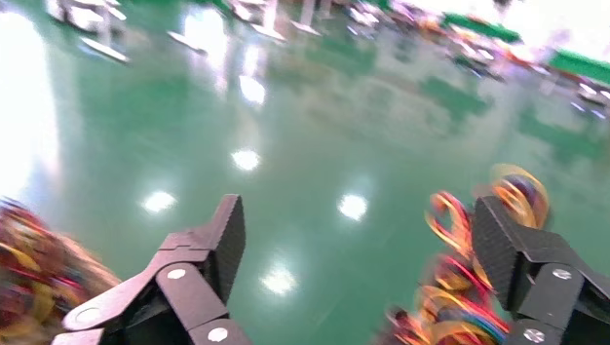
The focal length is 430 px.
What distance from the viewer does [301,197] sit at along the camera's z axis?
240.1cm

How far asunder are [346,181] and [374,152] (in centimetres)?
49.9

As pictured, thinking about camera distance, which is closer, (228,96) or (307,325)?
(307,325)

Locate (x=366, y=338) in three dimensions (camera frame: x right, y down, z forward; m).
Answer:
(0.246, 0.659, 1.645)

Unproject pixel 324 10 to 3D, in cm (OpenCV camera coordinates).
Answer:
(31.7, -249.4, 662.8)

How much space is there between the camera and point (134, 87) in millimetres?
3254

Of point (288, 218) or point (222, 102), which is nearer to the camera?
point (288, 218)

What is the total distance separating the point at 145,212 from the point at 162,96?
4.579 ft

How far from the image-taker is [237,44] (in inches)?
182.62

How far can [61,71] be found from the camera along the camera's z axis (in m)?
3.269

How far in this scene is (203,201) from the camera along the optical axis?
222.0cm

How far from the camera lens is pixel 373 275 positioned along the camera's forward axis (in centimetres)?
195.9

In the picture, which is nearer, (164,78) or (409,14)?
(164,78)

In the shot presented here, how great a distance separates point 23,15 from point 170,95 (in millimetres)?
2070

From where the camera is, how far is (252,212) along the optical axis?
2.208 m

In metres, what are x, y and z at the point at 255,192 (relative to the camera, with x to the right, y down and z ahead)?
(-0.269, 0.112, 2.374)

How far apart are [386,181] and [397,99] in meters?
1.554

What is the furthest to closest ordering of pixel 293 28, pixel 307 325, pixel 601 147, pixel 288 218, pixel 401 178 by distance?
pixel 293 28, pixel 601 147, pixel 401 178, pixel 288 218, pixel 307 325

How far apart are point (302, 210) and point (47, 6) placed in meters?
3.870

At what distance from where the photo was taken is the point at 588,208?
297.0cm

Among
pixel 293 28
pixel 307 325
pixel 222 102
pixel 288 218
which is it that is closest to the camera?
pixel 307 325

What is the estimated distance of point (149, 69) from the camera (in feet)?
11.824

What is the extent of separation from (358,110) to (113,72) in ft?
6.445
